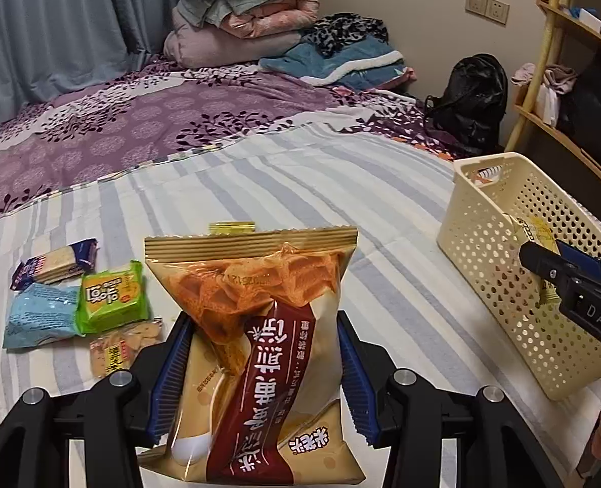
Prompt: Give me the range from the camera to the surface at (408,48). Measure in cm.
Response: 107.9 cm

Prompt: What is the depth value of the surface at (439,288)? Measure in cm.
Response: 31.5 cm

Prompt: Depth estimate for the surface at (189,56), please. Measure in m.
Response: 1.066 m

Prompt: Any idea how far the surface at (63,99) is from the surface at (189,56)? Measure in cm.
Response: 56.3 cm

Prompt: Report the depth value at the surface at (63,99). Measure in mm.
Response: 883 mm

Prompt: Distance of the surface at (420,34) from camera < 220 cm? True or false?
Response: true

